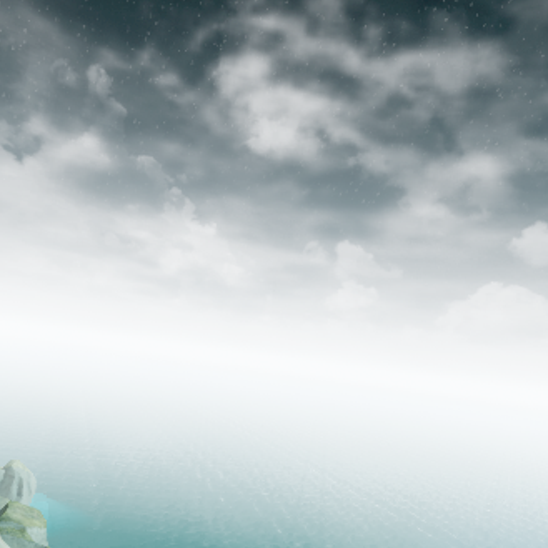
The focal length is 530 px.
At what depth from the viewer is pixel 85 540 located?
223ft

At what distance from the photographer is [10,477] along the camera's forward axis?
62.9 m

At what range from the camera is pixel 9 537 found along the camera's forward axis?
79.9 ft

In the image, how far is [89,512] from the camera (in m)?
76.9

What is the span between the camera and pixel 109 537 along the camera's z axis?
230ft

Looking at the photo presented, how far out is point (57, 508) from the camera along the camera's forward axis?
2792 inches

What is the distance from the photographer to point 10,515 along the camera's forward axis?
25.7 metres

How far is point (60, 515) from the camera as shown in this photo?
230ft
